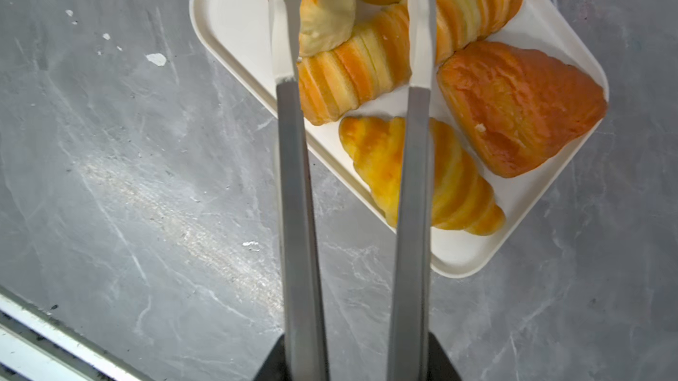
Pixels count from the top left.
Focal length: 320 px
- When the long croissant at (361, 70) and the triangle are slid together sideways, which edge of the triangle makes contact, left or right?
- Left.
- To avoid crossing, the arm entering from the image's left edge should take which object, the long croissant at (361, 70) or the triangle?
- The long croissant.
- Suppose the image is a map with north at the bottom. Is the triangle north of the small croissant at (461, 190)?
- No.
